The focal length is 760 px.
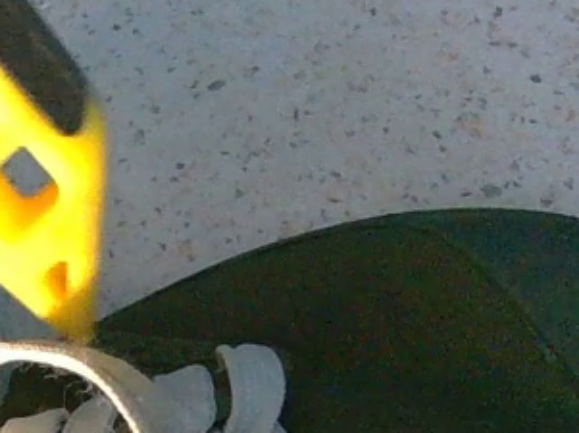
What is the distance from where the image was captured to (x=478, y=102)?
0.761 feet

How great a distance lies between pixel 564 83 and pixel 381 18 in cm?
5.6

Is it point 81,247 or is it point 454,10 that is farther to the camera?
point 454,10

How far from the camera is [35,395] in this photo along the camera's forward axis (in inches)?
5.02

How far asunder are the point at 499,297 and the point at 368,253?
0.03m

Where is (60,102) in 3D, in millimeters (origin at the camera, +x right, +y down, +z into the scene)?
(-28, -14, 93)

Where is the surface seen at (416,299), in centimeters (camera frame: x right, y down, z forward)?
(2.6, 1.8, 16.4)

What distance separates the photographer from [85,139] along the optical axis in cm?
9.7

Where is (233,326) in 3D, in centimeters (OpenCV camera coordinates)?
(-1.2, 2.4, 16.3)

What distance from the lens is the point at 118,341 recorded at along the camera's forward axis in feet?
0.49

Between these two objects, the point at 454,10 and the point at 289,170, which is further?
the point at 454,10

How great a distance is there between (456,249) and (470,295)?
0.01m

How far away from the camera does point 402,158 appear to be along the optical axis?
0.22 m

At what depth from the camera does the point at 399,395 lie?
151 millimetres

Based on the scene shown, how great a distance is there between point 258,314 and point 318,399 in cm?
2.6

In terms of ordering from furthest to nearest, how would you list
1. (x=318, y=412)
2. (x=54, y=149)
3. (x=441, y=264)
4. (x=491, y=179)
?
(x=491, y=179), (x=441, y=264), (x=318, y=412), (x=54, y=149)

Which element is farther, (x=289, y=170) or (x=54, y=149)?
(x=289, y=170)

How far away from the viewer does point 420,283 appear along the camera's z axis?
16.6 cm

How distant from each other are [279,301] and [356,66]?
99mm

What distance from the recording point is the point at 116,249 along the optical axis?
0.694 feet

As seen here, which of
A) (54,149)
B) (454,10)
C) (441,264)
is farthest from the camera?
(454,10)

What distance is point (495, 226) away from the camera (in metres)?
0.18

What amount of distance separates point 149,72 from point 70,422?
148 mm
